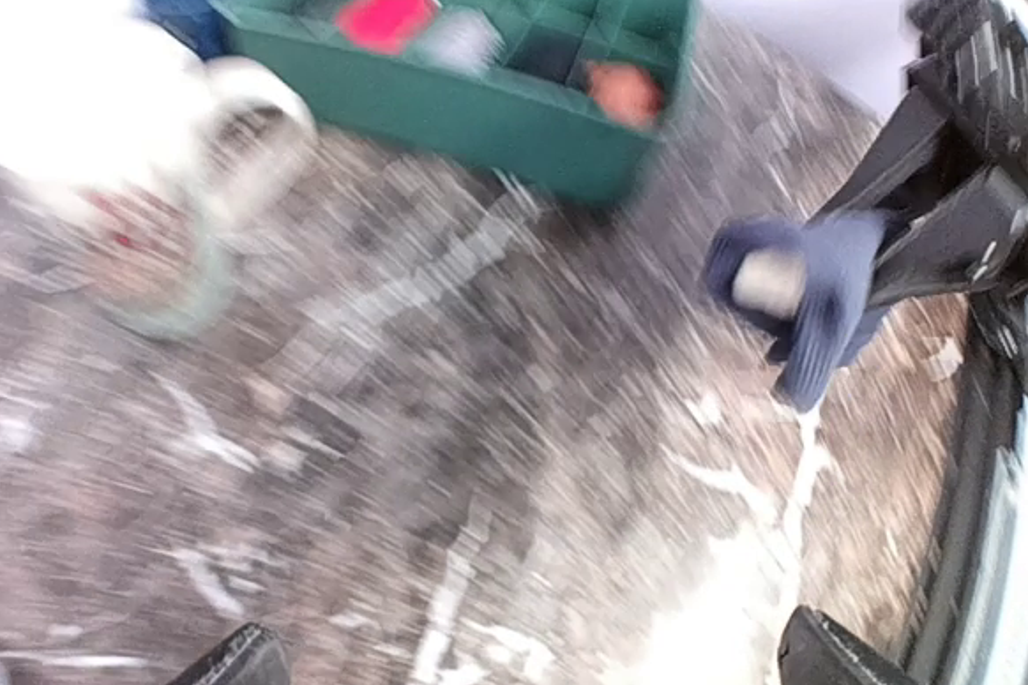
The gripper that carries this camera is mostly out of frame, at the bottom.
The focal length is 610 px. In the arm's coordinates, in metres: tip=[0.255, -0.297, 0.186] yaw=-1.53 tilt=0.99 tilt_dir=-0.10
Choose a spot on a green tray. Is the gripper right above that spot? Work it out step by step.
Green tray: pixel (520, 124)
Going straight down, the gripper lands at: (456, 672)
Gap right in the image ≈ 0.019 m
Gap up in the image ≈ 0.279 m
Image right, in the arm's axes = (cos(yaw), sin(yaw)) = (cos(-1.53), sin(-1.53)) = (0.041, -0.999)
Image up, in the arm's axes = (-sin(yaw), cos(yaw)) = (0.999, 0.041)
Move = gap right × image right + gap up × image up = 0.019 × (0.041, -0.999) + 0.279 × (0.999, 0.041) = (0.280, -0.008) m
Goal = tip + move = (0.255, -0.297) + (0.280, -0.008) = (0.535, -0.305) m
Distance to move = √(0.280² + (-0.008)²) = 0.280 m
Lined up (within 0.02 m)? 0.280 ≥ 0.02, so no
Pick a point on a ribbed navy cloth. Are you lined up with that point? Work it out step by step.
Ribbed navy cloth: pixel (832, 327)
Going straight down, the gripper lands at: (456, 672)
Gap right in the image ≈ 0.090 m
Gap up in the image ≈ 0.082 m
Image right, in the arm's axes = (cos(yaw), sin(yaw)) = (cos(-1.53), sin(-1.53)) = (0.041, -0.999)
Image up, in the arm's axes = (-sin(yaw), cos(yaw)) = (0.999, 0.041)
Move = gap right × image right + gap up × image up = 0.090 × (0.041, -0.999) + 0.082 × (0.999, 0.041) = (0.086, -0.087) m
Goal = tip + move = (0.255, -0.297) + (0.086, -0.087) = (0.341, -0.384) m
Distance to move = √(0.086² + (-0.087)²) = 0.122 m
Lined up (within 0.02 m)? 0.122 ≥ 0.02, so no
